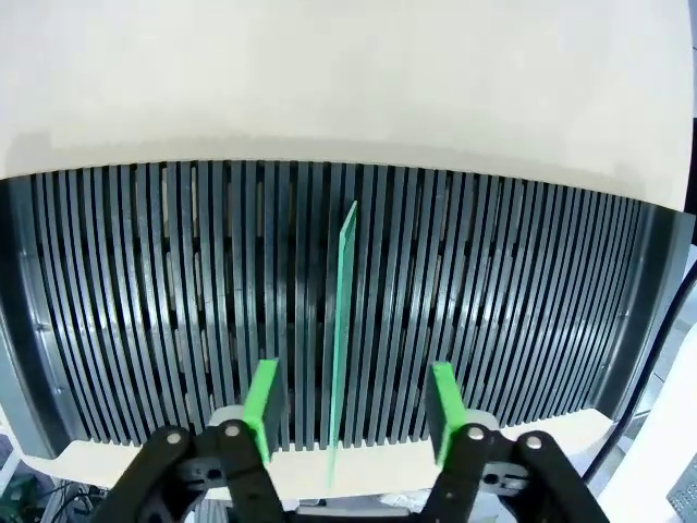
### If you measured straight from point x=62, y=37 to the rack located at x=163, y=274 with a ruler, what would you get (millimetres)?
154

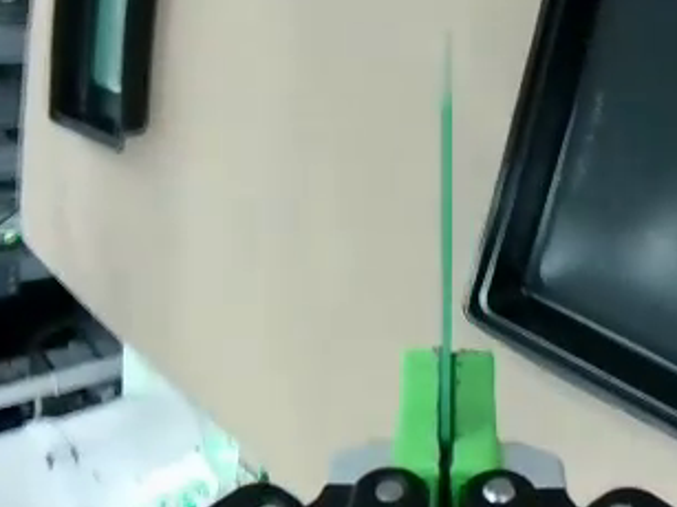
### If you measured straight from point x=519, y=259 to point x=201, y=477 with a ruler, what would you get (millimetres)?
599

